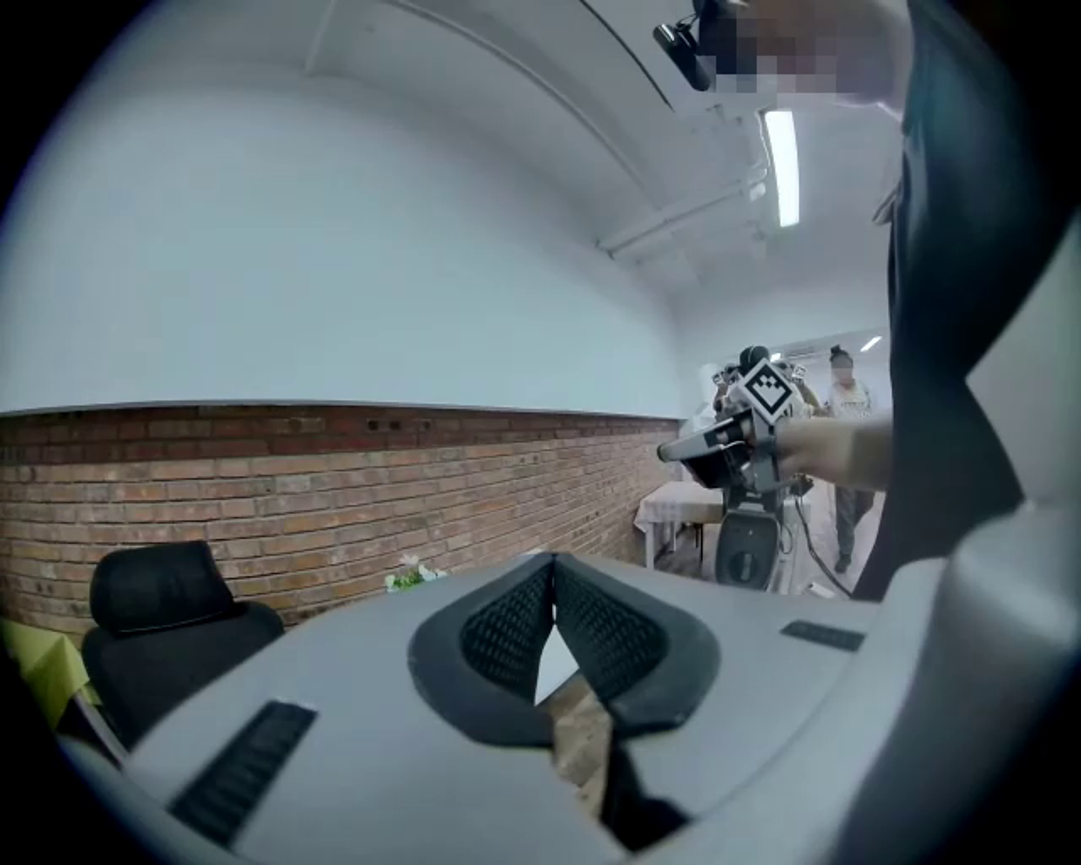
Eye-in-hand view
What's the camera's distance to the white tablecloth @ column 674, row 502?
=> about 69.4 in
